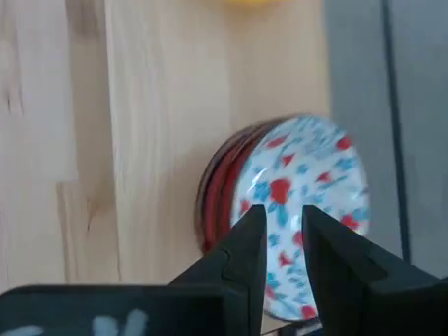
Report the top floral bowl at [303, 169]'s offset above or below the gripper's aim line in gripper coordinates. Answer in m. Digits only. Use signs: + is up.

-0.025

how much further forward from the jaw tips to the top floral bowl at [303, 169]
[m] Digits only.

0.102

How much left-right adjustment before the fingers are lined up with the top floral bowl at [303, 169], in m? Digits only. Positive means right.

+0.023

